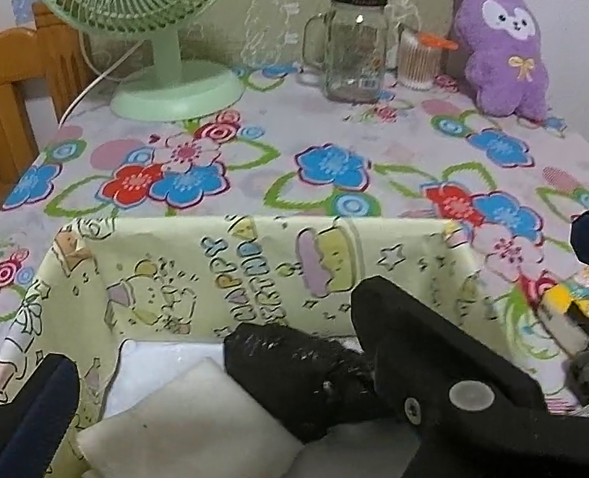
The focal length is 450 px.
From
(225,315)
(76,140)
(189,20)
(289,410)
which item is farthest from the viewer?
(76,140)

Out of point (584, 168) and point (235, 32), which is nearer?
point (584, 168)

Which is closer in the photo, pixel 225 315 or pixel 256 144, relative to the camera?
pixel 225 315

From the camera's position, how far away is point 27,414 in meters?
0.077

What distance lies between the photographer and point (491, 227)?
0.369 metres

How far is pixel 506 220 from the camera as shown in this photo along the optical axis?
1.238 ft

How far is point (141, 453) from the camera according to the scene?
17.2 cm

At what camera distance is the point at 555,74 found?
668mm

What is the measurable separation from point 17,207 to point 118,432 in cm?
28.9

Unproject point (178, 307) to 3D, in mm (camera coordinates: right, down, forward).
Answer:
(-61, 37, 229)

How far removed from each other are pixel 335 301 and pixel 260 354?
47 millimetres

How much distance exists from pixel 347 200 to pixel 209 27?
15.27 inches

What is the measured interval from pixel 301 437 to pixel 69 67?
607 mm

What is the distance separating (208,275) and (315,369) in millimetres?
69

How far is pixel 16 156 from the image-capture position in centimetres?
66.3

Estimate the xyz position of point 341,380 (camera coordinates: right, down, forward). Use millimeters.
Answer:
(22, 64, 194)

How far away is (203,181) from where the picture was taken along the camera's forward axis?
0.401 m

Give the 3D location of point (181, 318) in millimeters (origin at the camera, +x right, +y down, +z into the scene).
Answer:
(-61, 44, 234)

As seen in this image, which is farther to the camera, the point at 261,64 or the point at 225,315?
the point at 261,64

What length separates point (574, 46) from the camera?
63.1 cm

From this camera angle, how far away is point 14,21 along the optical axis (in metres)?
0.530

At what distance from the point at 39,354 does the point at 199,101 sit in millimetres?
406

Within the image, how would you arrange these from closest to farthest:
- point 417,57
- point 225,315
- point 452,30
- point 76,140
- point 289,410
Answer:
point 289,410 < point 225,315 < point 76,140 < point 417,57 < point 452,30
